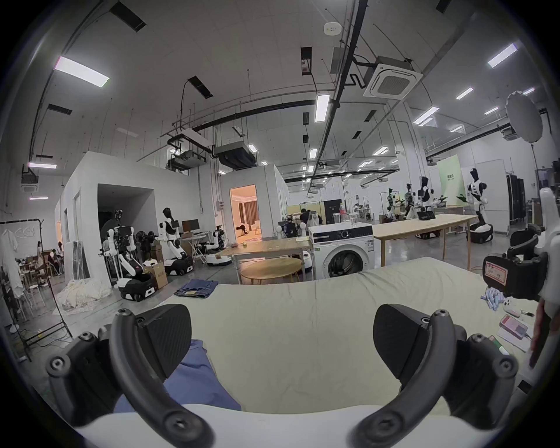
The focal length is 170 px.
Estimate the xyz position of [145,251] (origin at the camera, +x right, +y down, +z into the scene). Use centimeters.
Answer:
(-350.2, 71.4, 338.1)

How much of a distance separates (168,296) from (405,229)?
11.055ft

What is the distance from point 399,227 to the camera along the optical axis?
5.103 ft

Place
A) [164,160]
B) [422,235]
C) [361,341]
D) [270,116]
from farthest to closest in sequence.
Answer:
1. [270,116]
2. [164,160]
3. [422,235]
4. [361,341]

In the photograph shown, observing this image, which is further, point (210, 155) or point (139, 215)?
point (210, 155)

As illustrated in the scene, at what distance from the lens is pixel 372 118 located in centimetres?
625.8

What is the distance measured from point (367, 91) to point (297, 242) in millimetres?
3281

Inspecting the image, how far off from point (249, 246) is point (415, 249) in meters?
3.404

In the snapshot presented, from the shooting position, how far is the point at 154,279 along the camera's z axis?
2256 mm

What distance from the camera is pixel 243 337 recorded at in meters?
0.560

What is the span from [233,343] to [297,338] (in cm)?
25.0

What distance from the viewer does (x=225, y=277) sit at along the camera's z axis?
9.670 ft

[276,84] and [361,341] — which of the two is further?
[276,84]

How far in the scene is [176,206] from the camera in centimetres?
489.9

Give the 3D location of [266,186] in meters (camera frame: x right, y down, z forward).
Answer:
(-0.560, -1.515, 6.444)

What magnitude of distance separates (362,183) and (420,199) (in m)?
4.118

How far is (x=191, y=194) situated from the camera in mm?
5682

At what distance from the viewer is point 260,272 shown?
5.896 feet

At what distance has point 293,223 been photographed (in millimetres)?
2912

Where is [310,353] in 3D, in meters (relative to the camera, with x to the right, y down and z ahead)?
(0.101, 0.432, 0.445)

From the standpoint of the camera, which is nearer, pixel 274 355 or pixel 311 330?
pixel 274 355

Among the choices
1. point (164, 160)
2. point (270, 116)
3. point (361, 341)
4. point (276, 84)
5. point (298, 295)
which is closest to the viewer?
point (361, 341)

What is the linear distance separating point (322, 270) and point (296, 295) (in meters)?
0.635
